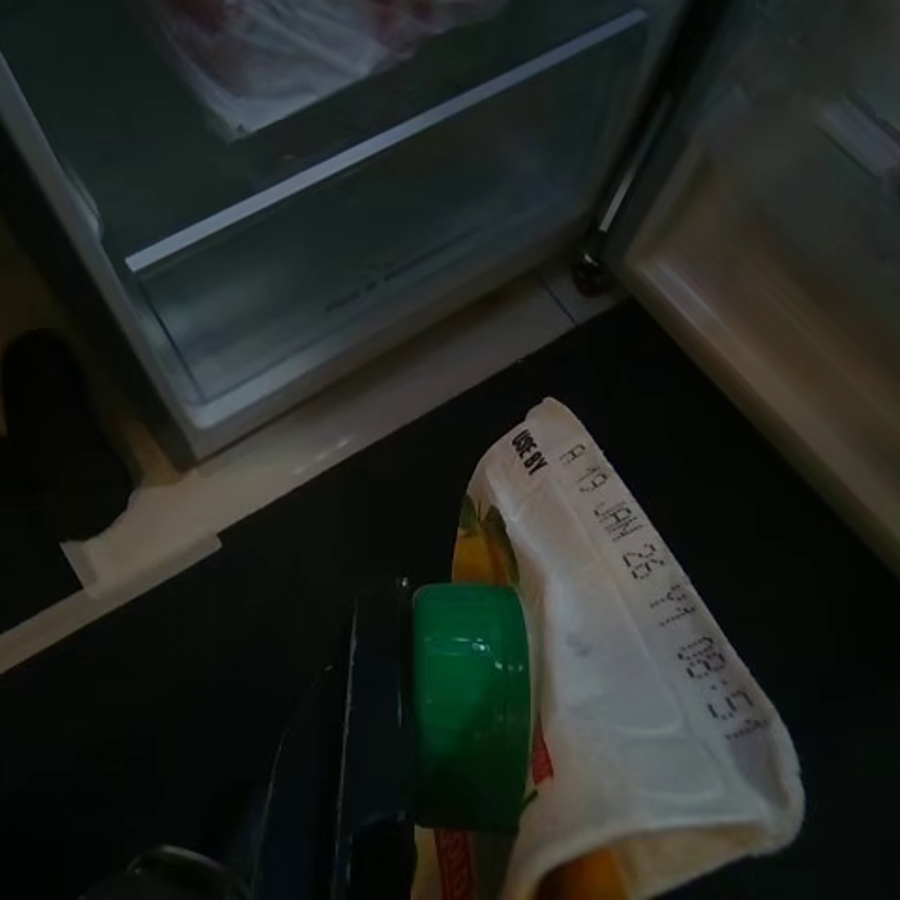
Input: What's the minimum gripper opening that fits around the green cap in inches?
Output: Just about 0.5 inches.
Input: How long is the green cap in inches?
Output: Best guess, 1.0 inches.
